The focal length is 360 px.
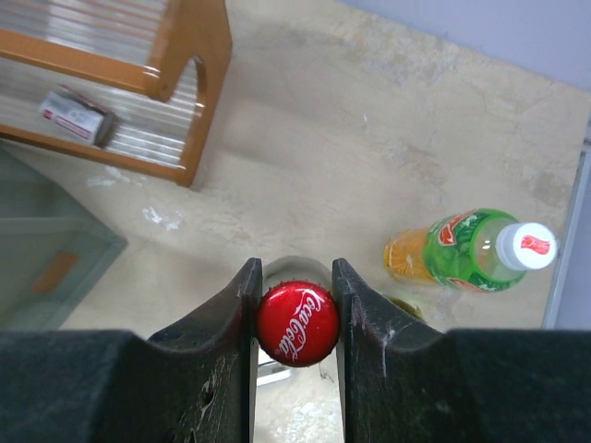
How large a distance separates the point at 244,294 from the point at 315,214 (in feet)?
1.121

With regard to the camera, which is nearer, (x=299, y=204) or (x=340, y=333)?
(x=340, y=333)

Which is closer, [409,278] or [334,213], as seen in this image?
[409,278]

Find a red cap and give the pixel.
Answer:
(297, 326)

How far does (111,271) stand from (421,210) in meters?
0.375

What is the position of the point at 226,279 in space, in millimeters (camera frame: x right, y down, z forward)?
(-87, 61, 422)

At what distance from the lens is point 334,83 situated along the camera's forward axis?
0.460 m

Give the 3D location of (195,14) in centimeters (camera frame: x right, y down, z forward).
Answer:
(-9.0, -18.1, 30.5)

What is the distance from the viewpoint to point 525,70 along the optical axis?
48.3 cm

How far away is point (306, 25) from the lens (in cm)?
46.7

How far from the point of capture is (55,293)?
36.6cm

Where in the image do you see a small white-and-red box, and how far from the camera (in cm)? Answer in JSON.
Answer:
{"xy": [78, 113], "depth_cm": 40.7}

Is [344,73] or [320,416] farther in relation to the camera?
[344,73]

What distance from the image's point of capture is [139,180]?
42.8 cm

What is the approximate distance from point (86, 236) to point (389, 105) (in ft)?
1.249

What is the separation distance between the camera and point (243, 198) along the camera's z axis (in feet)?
1.424

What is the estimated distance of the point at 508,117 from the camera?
1.550 ft

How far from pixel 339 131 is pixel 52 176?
34.7cm

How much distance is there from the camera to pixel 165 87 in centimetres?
28.5
